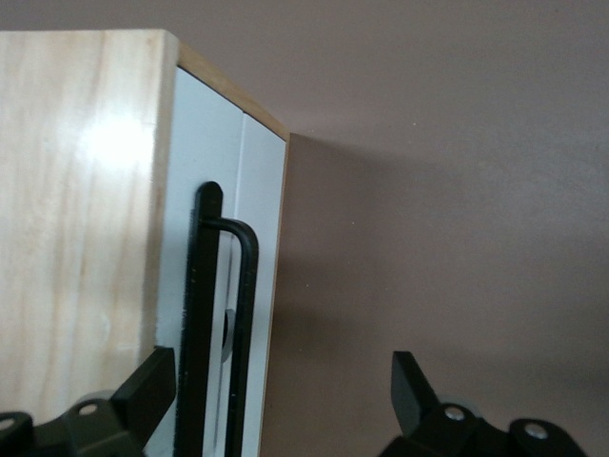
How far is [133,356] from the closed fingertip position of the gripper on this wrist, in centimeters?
7.2

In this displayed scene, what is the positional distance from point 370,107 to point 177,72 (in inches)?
8.49

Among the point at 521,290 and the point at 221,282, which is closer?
the point at 221,282

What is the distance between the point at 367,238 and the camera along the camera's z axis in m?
0.351

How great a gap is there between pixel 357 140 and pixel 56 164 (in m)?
0.249

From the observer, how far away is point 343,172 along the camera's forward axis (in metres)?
0.355

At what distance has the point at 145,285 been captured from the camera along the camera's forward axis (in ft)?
0.560

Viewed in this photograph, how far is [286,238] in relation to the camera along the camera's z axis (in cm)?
37.0

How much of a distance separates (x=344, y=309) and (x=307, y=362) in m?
0.066

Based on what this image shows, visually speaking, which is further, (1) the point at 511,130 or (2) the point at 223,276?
(1) the point at 511,130

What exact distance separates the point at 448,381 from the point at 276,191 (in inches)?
9.26

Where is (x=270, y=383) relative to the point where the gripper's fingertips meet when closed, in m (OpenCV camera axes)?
(-0.027, 0.093, 0.214)

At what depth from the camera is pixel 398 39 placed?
0.341 m

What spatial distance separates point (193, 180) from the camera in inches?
7.89

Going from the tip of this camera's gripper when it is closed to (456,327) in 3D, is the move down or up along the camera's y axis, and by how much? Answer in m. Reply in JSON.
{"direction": "down", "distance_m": 0.024}

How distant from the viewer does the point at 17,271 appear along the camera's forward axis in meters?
0.186

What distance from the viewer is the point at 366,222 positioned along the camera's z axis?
1.152 feet

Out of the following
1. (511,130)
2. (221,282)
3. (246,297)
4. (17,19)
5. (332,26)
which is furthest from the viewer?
(17,19)

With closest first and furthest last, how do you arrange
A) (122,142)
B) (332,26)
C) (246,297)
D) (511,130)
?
(122,142), (246,297), (511,130), (332,26)

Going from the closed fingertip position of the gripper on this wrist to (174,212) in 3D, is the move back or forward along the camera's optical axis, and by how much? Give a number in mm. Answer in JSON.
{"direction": "forward", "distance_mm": 23}

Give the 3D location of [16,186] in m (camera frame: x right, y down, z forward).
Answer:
(-0.147, -0.023, 0.185)

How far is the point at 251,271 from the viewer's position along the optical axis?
20.9cm

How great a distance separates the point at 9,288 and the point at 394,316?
11.33 inches

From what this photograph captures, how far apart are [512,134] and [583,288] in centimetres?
14.4

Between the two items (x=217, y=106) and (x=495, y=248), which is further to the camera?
(x=495, y=248)

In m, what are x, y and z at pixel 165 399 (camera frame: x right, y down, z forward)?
(-0.055, 0.064, 0.141)

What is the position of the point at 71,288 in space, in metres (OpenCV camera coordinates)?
(-0.115, 0.028, 0.179)
